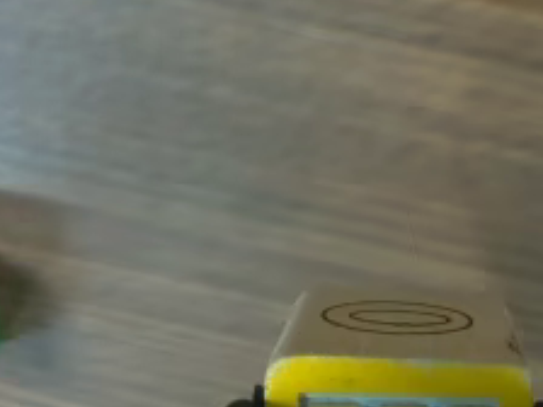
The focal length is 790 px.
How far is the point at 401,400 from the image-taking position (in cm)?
8.4

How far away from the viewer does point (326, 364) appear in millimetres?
85

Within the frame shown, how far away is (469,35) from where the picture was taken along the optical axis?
13.5 cm

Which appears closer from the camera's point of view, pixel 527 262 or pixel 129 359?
pixel 527 262

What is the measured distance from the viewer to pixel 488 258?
0.156 m

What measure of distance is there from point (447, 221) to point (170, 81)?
0.061 meters

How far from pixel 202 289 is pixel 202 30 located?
6.0cm

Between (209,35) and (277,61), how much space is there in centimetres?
1.4

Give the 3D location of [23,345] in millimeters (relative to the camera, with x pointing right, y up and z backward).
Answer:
(-58, -33, -202)

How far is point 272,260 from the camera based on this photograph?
0.560ft

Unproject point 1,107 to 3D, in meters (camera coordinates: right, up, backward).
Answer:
(-0.054, 0.020, -0.169)

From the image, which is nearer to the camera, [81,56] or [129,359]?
[81,56]

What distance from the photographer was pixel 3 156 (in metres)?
0.175

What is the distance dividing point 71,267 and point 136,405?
0.134ft

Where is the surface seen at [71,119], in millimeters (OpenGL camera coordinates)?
(-39, 17, -166)

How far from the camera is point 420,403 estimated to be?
0.273 feet

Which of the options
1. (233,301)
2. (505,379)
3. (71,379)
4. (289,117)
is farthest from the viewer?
(71,379)

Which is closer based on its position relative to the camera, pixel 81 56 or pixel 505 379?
pixel 505 379

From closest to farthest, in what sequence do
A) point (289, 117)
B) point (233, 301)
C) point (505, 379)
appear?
point (505, 379) → point (289, 117) → point (233, 301)

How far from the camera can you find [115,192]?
17.2cm

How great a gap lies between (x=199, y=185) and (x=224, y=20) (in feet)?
0.118

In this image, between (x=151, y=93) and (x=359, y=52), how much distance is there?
0.140ft

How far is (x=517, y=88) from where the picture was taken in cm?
13.8
